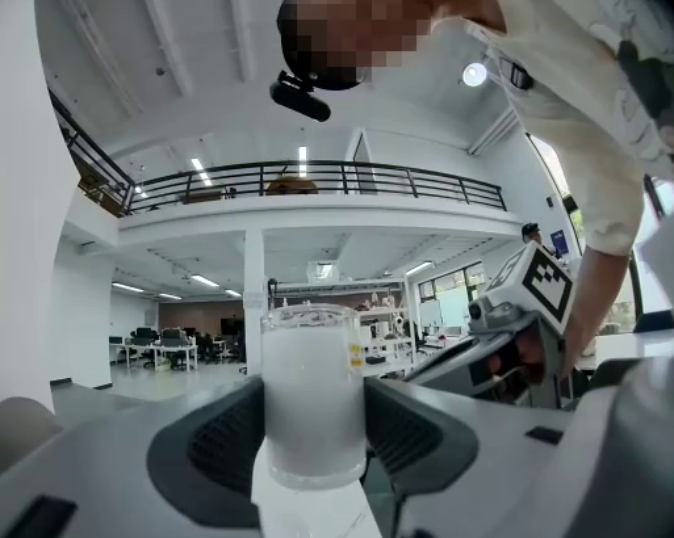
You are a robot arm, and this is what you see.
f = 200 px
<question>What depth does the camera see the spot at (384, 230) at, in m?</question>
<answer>2.998</answer>
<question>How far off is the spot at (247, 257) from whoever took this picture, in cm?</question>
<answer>240.0</answer>
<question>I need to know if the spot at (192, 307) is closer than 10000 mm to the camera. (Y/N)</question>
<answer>Y</answer>
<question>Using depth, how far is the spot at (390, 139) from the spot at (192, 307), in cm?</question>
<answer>788.3</answer>
